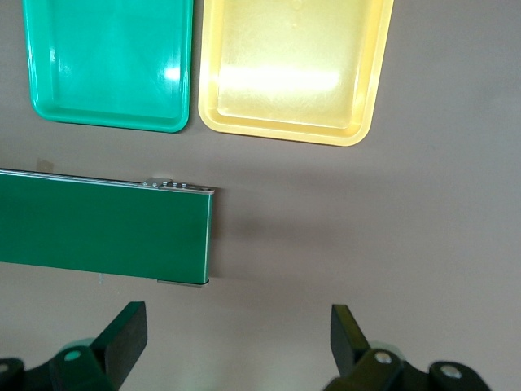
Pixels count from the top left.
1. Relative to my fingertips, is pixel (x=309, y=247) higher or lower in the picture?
higher
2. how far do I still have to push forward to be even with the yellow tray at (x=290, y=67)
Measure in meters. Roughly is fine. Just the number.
0.35
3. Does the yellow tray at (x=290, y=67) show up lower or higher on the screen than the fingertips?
higher
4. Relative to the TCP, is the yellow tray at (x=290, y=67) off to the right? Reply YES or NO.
YES
